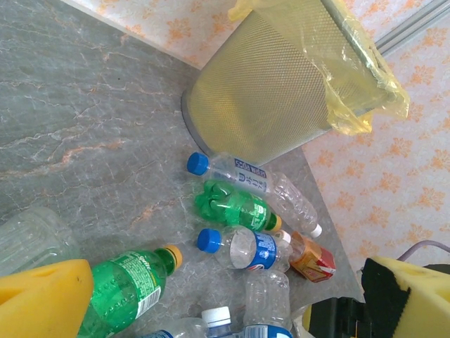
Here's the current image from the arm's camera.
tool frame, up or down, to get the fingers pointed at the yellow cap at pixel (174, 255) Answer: down
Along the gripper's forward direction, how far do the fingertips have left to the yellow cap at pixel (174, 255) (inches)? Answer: 6.6 in
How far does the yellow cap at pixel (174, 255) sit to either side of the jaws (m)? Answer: 0.057 m left
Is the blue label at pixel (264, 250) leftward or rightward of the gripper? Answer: right
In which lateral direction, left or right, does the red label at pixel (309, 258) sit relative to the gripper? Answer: right
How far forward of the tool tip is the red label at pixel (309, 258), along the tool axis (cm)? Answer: 29.2 cm
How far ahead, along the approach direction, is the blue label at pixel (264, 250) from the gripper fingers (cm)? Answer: 23.2 cm
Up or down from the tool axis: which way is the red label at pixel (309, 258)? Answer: down
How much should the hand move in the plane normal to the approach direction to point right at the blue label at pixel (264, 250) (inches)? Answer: 2.2 in right and 7.9 in down
